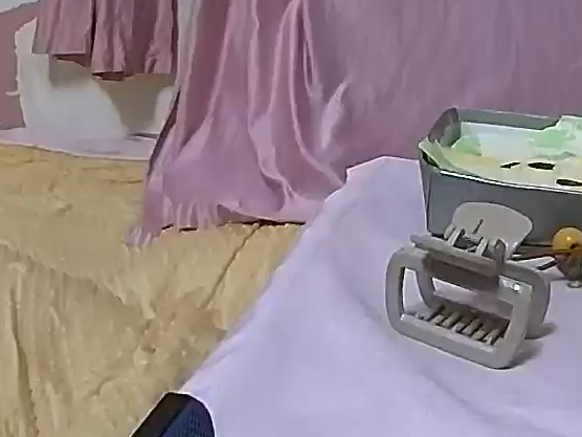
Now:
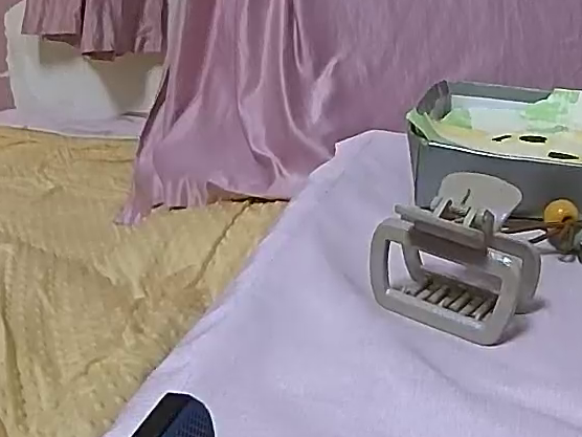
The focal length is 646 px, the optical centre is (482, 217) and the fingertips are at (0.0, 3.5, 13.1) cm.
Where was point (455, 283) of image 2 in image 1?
[468, 309]
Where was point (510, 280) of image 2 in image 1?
[520, 306]
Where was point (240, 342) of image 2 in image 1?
[258, 365]
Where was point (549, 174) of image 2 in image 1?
[557, 202]
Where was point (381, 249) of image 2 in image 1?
[396, 277]
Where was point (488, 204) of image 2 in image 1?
[500, 234]
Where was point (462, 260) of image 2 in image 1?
[474, 287]
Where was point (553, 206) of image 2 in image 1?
[561, 234]
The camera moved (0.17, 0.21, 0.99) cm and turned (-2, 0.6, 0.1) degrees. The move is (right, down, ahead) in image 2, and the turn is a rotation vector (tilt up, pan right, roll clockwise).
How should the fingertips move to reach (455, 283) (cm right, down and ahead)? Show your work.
Same point in image 1: (468, 309)
Lens distortion: small
With the camera's turn undone = (468, 309) rotated by (2, -0.6, -0.1) degrees = (461, 286)
Disparity in x = 461 - 455 = 6 px, too small to triangulate
Depth ≈ 26.3 cm
Right of the camera = (x - centre x) × depth / focal length = (455 - 482) × 26.3 / 646 = -1.1 cm
Down from the camera = (y - centre y) × depth / focal length = (283 - 217) × 26.3 / 646 = 2.7 cm
From the fingertips = (right, down, depth) - fingertips = (-1.1, 2.7, 26.3) - (0.0, 3.5, 13.1) = (-1.1, -0.8, 13.2) cm
Is that point where the fingertips would close? no
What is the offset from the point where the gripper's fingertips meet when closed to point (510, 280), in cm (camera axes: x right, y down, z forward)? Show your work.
Same point in image 1: (520, 306)
Lens distortion: small
With the camera's turn undone = (520, 306) rotated by (2, -0.6, -0.1) degrees = (513, 283)
Disparity in x = 513 - 510 = 3 px, too small to triangulate
Depth ≈ 23.2 cm
Right of the camera = (x - centre x) × depth / focal length = (510 - 482) × 23.2 / 646 = 1.0 cm
Down from the camera = (y - centre y) × depth / focal length = (280 - 217) × 23.2 / 646 = 2.3 cm
From the fingertips = (right, down, depth) - fingertips = (1.0, 2.3, 23.2) - (0.0, 3.5, 13.1) = (1.0, -1.2, 10.1) cm
Is that point where the fingertips would close? no
